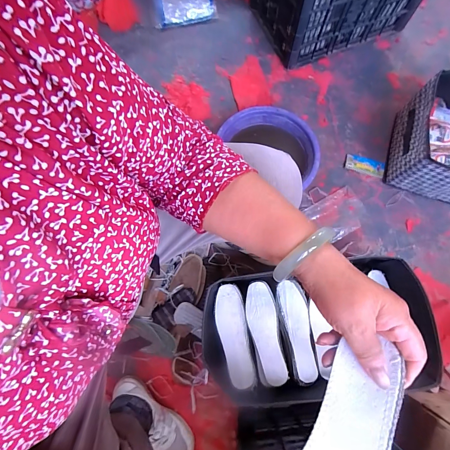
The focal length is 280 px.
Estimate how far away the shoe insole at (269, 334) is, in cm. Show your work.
Endpoints: (255, 281), (275, 387)
True size ≈ 24.8 cm
Size in the image = √((275 - 255)² + (387 - 281)²) = 108 px
Distance = focal length × true size / size in the image = 280 × 24.8 / 108 = 64.3 cm
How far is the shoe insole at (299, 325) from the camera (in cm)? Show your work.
Endpoints: (287, 280), (309, 383)
True size ≈ 24.9 cm
Size in the image = √((309 - 287)² + (383 - 280)²) = 105 px
Distance = focal length × true size / size in the image = 280 × 24.9 / 105 = 66.4 cm
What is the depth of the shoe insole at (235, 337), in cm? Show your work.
Endpoints: (224, 284), (243, 390)
True size ≈ 24.6 cm
Size in the image = √((243 - 224)² + (390 - 284)²) = 108 px
Distance = focal length × true size / size in the image = 280 × 24.6 / 108 = 63.8 cm
